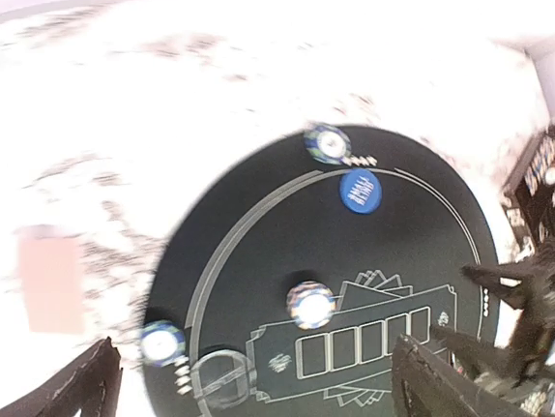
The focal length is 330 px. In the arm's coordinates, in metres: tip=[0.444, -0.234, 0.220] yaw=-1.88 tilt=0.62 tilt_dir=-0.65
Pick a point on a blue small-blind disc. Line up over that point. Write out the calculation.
Blue small-blind disc: pixel (360, 187)
Where the gripper would land: (204, 282)
Offset right in the image ≈ 0.165 m
Offset up in the image ≈ 0.092 m
Image right, in the arm's axes = (cos(yaw), sin(yaw)) = (cos(-1.88), sin(-1.88)) = (-0.304, -0.953)
Image up, in the arm's axes = (-sin(yaw), cos(yaw)) = (0.953, -0.304)
Move = offset right * image right + offset up * image up = 0.165 * (-0.304, -0.953) + 0.092 * (0.953, -0.304) = (0.038, -0.185) m
Target = tip + move = (0.444, -0.234) + (0.038, -0.185) = (0.482, -0.419) m
Length of the move = sqrt(0.038^2 + (-0.185)^2) = 0.189 m
Lined up before moving (within 0.02 m)? 0.189 >= 0.02, so no
